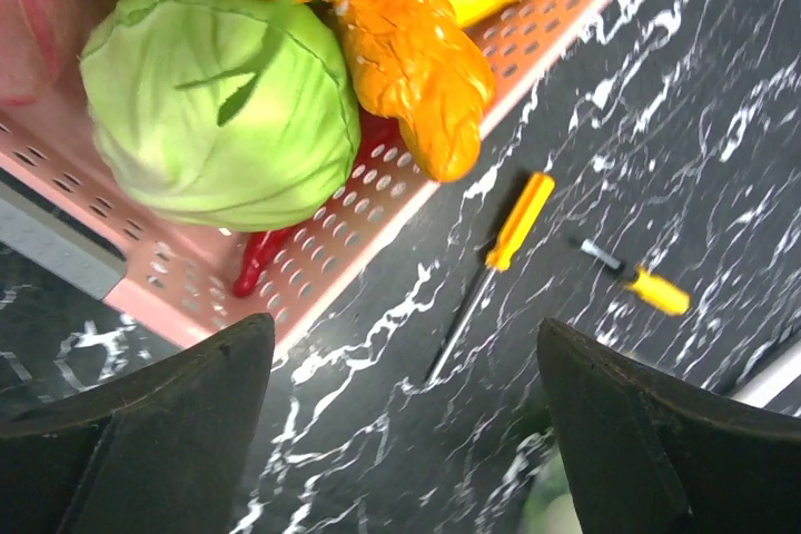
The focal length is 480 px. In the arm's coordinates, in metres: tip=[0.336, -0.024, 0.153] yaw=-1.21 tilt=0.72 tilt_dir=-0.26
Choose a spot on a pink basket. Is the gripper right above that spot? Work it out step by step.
Pink basket: at (171, 289)
Where the gripper would land: (341, 275)
Gap right in the image ≈ -0.064 m
Gap up in the image ≈ 0.000 m
Image right, in the arm's axes = (cos(yaw), sin(yaw)) = (cos(-1.21), sin(-1.21)) = (0.353, -0.936)
Image up, in the arm's axes = (-sin(yaw), cos(yaw)) = (0.936, 0.353)
Move = gap right × image right + gap up × image up = -0.064 × (0.353, -0.936) + 0.000 × (0.936, 0.353) = (-0.023, 0.060) m
Target = tip + move = (0.336, -0.024) + (-0.023, 0.060) = (0.313, 0.036) m
Distance to move = √((-0.023)² + 0.060²) = 0.064 m
Lined up (within 0.02 m)? 0.064 ≥ 0.02, so no
